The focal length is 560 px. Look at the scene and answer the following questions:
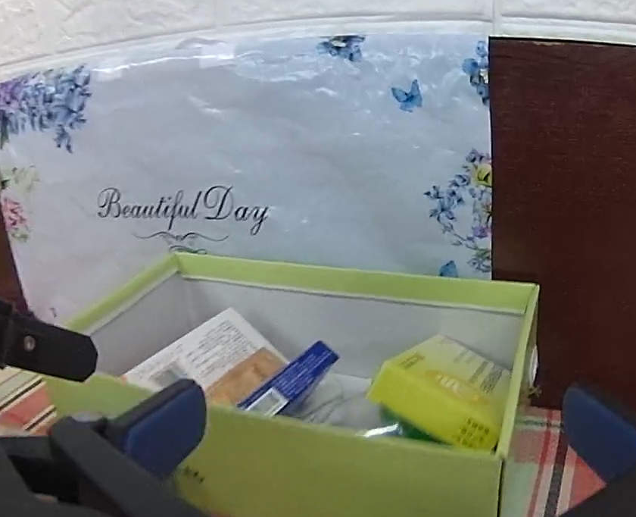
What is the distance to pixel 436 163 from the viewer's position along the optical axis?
0.339 metres

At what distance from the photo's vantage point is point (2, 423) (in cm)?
38.5

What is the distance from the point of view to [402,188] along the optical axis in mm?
353

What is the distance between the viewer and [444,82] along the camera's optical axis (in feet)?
1.049

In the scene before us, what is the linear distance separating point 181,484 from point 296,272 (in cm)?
16.7

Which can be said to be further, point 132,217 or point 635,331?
point 132,217

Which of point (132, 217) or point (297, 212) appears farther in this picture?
point (132, 217)

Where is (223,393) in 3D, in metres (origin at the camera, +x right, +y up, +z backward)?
(-0.060, -0.083, -0.342)

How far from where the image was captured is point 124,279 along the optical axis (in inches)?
19.16

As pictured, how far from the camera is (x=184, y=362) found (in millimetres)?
362

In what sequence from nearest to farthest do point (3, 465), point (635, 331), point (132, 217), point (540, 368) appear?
point (3, 465) → point (635, 331) → point (540, 368) → point (132, 217)

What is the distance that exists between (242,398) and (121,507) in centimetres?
27.2

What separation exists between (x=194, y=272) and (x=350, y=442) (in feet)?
0.819

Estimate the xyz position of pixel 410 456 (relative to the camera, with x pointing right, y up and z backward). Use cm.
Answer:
(3.6, -8.0, -21.7)

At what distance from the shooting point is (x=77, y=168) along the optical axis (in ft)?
1.524

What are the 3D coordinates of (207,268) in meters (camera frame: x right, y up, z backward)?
(-0.087, -0.008, -0.434)

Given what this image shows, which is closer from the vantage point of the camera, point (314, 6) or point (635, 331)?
point (635, 331)

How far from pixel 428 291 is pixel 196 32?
0.259m

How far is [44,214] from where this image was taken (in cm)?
50.4

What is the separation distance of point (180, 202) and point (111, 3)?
0.186 m

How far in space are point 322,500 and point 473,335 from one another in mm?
158

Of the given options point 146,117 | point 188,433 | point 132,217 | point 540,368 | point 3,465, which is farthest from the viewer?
point 132,217

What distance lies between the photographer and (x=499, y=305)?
1.123 ft
